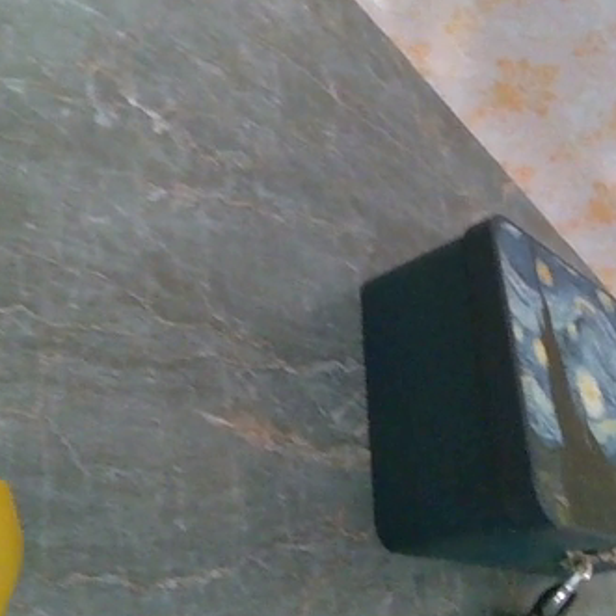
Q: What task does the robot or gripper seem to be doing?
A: It seems to be moving near a dark box with a picture on it, perhaps to pick it up.
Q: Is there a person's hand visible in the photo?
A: No, no hand is visible in the photo.
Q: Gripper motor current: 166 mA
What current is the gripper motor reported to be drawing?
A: The gripper motor is reported to be drawing 166 mA.
Q: how far is the painted box near (x=516, y=410) off the gripper centerline, left or right? I need it in cm.
A: Right by 5.3 centimetres.
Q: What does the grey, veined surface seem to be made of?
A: Stone or a marble-look material
Q: Should the TCP slide left or right to align with the spot near (x=549, y=615)?
A: Right.
